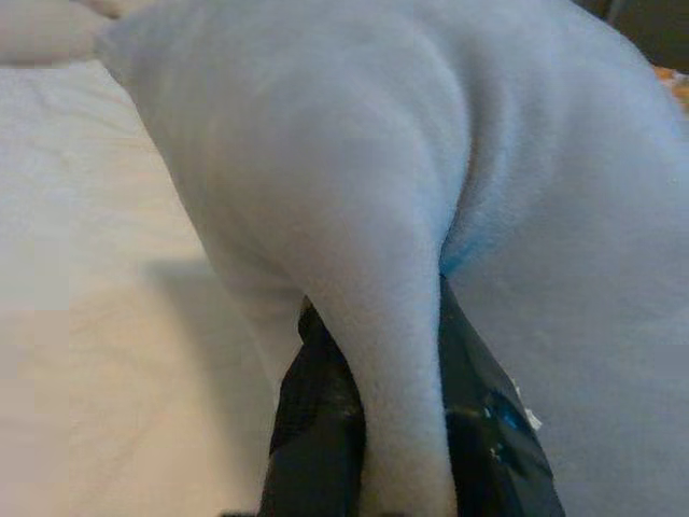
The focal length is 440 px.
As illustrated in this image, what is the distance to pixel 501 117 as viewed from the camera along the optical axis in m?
0.095

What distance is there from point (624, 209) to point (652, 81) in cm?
3.9

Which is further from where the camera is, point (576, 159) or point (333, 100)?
point (576, 159)

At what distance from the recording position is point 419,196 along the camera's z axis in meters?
0.070

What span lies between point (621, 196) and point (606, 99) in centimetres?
2.4

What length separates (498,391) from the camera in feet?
0.201

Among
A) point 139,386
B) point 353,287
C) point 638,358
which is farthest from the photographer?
point 139,386

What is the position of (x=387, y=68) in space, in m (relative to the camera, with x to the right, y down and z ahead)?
(0.007, -0.038, 0.089)

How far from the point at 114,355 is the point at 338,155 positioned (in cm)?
32.7

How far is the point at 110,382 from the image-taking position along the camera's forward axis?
0.311 meters

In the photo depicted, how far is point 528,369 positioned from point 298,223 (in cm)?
5.9

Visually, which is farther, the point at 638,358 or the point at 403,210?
the point at 638,358

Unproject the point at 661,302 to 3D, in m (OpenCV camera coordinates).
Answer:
(0.069, 0.010, 0.098)

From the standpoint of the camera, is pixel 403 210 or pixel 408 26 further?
pixel 408 26

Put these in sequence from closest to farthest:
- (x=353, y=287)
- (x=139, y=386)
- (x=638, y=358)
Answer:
(x=353, y=287) → (x=638, y=358) → (x=139, y=386)

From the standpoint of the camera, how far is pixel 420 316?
0.198ft

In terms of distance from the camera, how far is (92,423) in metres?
0.284

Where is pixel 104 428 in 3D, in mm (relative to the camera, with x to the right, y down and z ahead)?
(-157, 108, 281)

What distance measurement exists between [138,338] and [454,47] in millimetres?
332

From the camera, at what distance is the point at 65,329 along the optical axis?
0.349m

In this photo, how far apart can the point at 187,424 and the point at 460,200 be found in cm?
26.4

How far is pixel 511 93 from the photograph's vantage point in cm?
9.7

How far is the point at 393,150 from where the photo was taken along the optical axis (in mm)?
72
